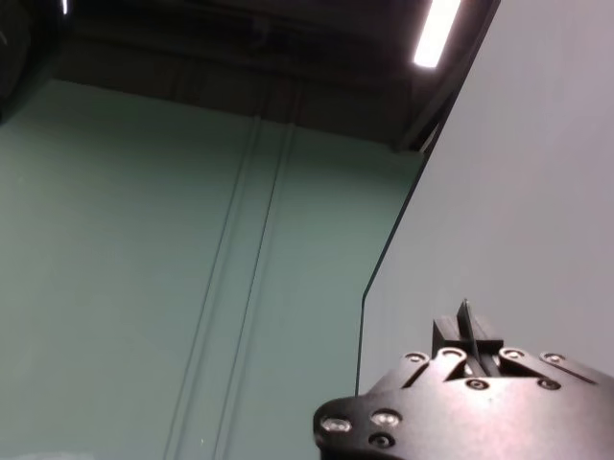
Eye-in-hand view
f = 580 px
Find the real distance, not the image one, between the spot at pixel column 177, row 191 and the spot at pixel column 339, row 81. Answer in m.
0.84 metres

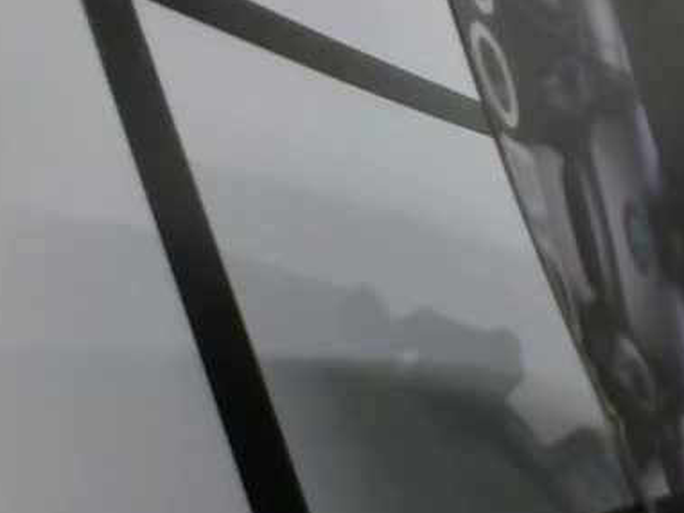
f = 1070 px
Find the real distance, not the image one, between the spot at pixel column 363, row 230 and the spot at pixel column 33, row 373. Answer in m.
0.12 metres

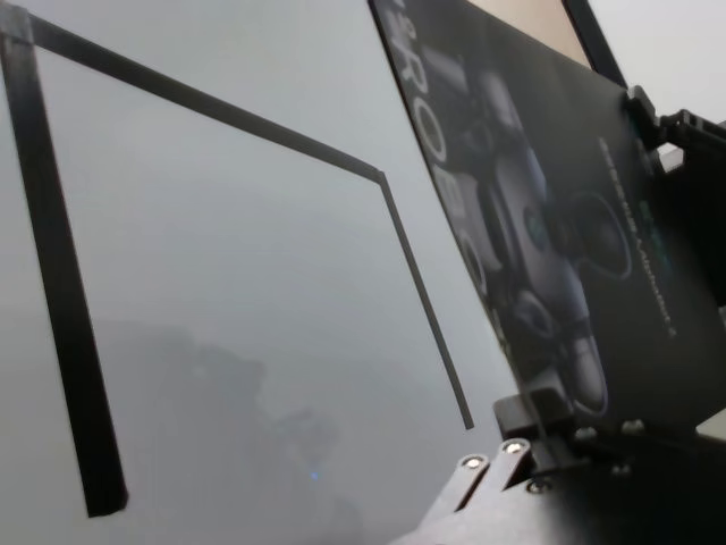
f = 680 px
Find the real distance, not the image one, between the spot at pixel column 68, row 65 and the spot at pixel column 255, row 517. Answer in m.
0.20 metres

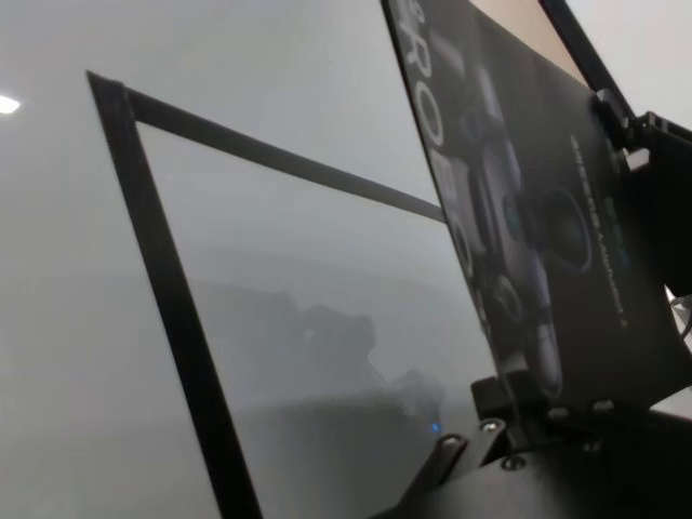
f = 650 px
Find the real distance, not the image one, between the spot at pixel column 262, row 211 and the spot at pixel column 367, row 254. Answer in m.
0.08 metres

